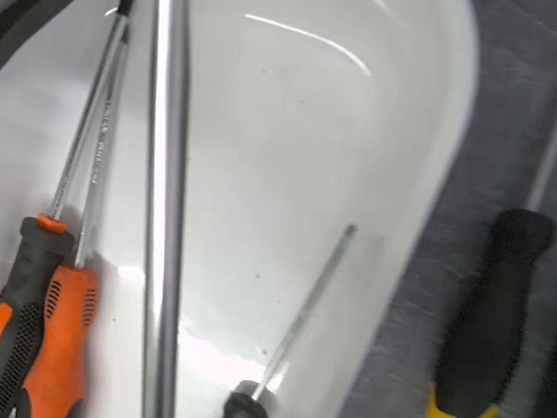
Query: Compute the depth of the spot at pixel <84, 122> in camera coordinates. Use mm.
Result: about 228 mm
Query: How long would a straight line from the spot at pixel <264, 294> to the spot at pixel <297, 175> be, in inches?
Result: about 2.0 in
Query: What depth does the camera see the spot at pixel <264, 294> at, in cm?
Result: about 23.7 cm
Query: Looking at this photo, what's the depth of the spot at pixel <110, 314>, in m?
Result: about 0.232 m
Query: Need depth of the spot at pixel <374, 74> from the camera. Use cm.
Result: about 24.4 cm
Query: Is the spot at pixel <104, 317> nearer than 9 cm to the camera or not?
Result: no
